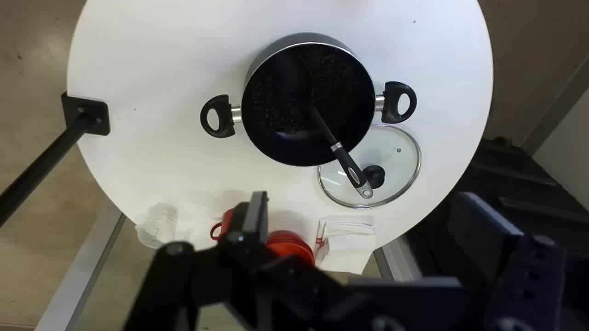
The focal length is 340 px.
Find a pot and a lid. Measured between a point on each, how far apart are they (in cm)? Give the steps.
Pot: at (285, 136), depth ≈ 74.6 cm
Lid: at (385, 154), depth ≈ 78.7 cm
Gap across the image ≈ 23.5 cm
Depth gap = 78.7 - 74.6 = 4.1 cm
Distance = √(gap across the image² + depth gap²) = √(23.5² + 4.1²) = 23.9 cm
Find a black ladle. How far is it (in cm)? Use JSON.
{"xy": [291, 70], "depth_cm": 65.1}
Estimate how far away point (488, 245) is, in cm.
13.2
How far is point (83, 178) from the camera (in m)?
1.75
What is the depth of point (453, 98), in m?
0.72
